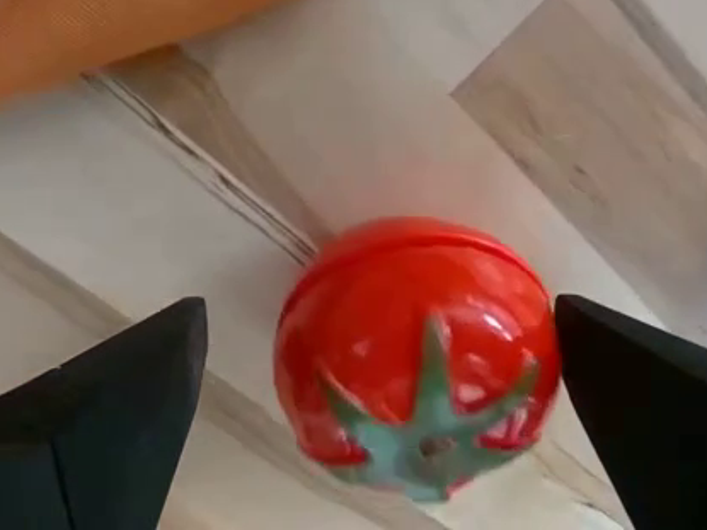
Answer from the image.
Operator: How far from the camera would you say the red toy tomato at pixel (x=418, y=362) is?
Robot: 8.8 centimeters
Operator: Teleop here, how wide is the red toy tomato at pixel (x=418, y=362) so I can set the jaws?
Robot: 5.0 centimeters
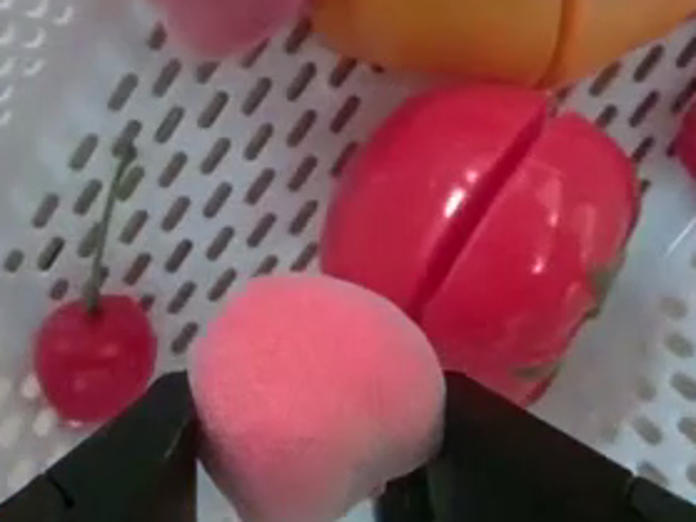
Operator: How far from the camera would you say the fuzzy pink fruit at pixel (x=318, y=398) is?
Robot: 9.1 centimeters
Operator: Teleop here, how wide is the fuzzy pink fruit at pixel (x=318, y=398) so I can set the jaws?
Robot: 2.9 centimeters
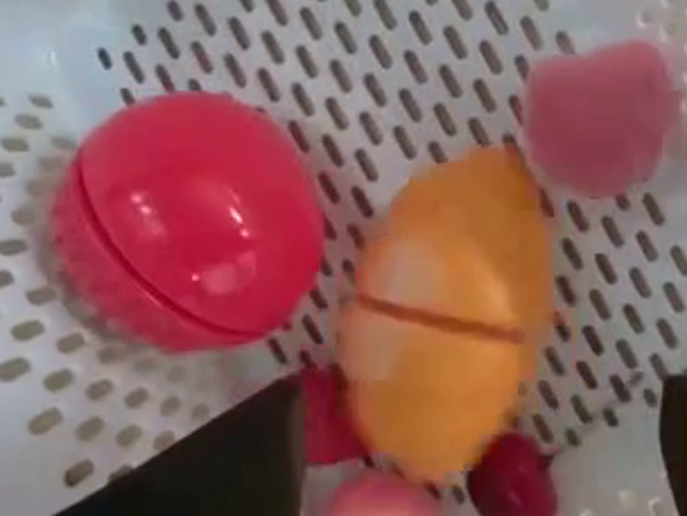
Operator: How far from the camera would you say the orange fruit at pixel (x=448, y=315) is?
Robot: 14.8 centimeters
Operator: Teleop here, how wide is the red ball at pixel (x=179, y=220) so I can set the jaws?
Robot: 5.0 centimeters
